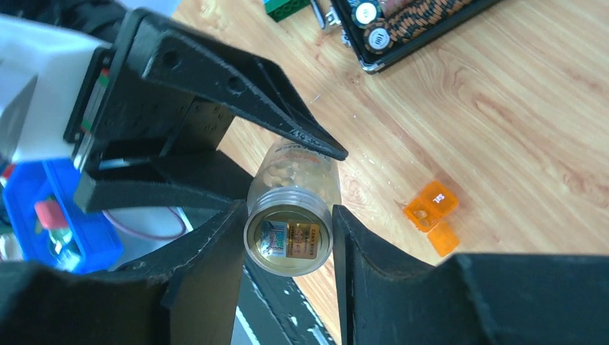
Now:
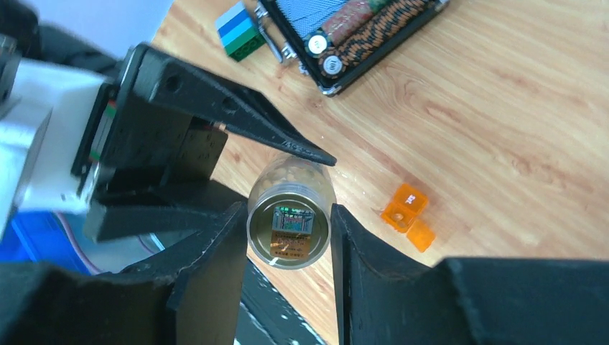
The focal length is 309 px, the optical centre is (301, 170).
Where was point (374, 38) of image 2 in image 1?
[431, 14]
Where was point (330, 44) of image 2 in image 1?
[380, 14]
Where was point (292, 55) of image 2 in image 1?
[336, 22]
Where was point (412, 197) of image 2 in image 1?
[441, 196]
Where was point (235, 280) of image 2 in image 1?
on the gripper
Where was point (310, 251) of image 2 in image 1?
moved
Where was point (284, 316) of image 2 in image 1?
[286, 291]
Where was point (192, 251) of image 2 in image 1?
on the gripper
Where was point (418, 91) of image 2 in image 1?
[470, 81]
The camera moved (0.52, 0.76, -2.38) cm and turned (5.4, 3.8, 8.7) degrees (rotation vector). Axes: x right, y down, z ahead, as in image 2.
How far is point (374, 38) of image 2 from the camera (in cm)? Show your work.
Same point in image 1: (431, 14)
Lens distortion: small
Corrected for the turn = (431, 14) rotated by (-5.4, -3.8, -8.7) degrees = (381, 37)
Parallax in x = 381 - 374 = 7 px, too small to triangulate
Depth by eye ≈ 42.1 cm
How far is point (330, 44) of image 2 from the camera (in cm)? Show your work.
Same point in image 1: (380, 14)
Lens distortion: small
Corrected for the turn = (380, 14) rotated by (-5.4, -3.8, -8.7) degrees = (335, 43)
Parallax in x = 335 - 330 = 5 px, too small to triangulate
Depth by eye ≈ 45.9 cm
